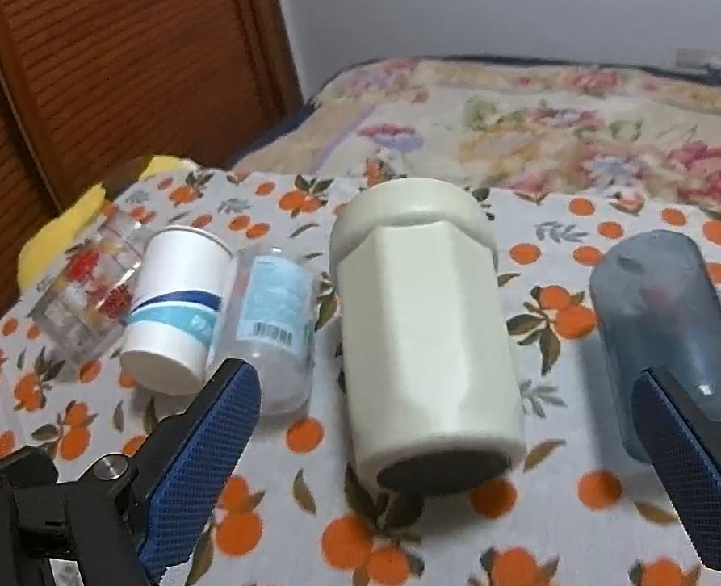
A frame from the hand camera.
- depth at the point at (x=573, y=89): 106 centimetres
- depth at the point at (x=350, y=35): 212 centimetres
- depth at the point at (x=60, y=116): 75 centimetres
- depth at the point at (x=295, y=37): 223 centimetres
